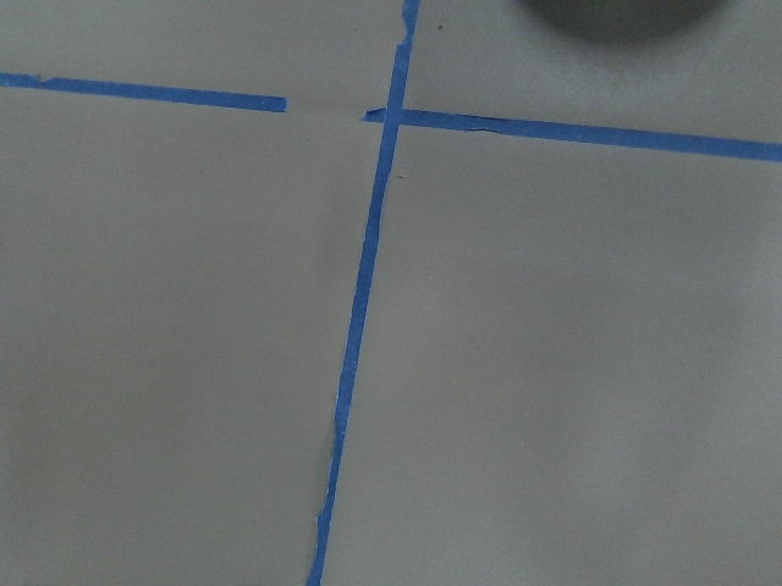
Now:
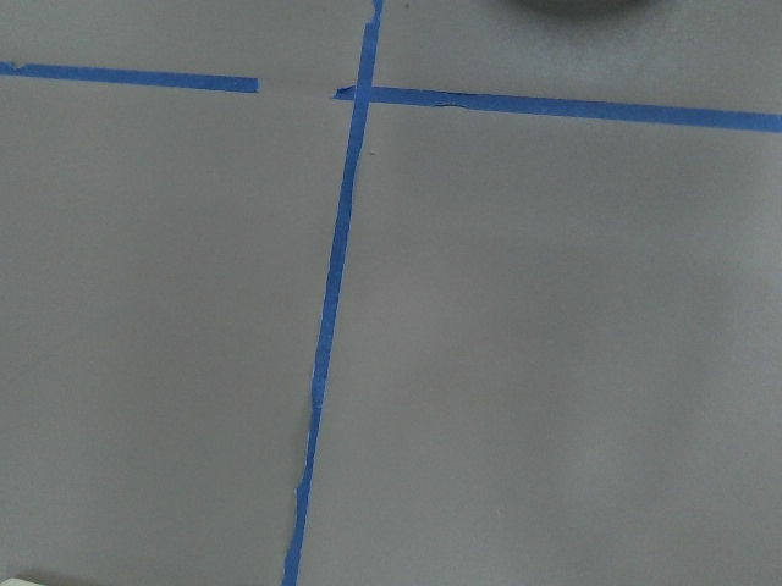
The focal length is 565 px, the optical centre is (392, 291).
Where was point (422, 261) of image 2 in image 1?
[450, 288]
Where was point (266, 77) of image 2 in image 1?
[295, 97]
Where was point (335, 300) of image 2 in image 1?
[360, 326]
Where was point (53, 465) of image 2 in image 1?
[70, 484]
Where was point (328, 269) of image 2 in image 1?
[354, 293]
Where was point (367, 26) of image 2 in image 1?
[398, 47]
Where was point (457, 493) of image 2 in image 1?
[482, 526]
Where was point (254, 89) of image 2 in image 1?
[282, 109]
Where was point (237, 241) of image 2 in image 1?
[262, 262]
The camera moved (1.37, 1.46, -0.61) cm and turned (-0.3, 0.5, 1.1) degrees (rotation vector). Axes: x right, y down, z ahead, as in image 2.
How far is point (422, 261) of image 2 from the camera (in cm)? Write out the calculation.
Match in image 1: (450, 288)
Lens distortion: small
With the camera's turn undone = (450, 288) rotated by (0.3, -0.5, -1.1) degrees = (445, 284)
Shift in x = 445 − 422 = 23 px
Pixels from centre = 445 − 392 = 53 px
Depth = (focal length × move right − pixels from centre × move ahead) ÷ shift = (565 × 1.37 − 53 × (-0.61)) ÷ 23 = (774.05 − (-32.33)) ÷ 23 = 806.38 ÷ 23 = 35.1 cm
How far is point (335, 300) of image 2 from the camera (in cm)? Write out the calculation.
Match in image 1: (360, 326)
Lens distortion: small
With the camera's turn undone = (360, 326) rotated by (0.3, -0.5, -1.1) degrees = (356, 324)
Shift in y = 324 − 300 = 24 px
Pixels from centre = 324 − 291 = 33 px
Depth = (focal length × move down − pixels from centre × move ahead) ÷ shift = (565 × 1.46 − 33 × (-0.61)) ÷ 24 = (824.9 − (-20.13)) ÷ 24 = 845.03 ÷ 24 = 35.2 cm
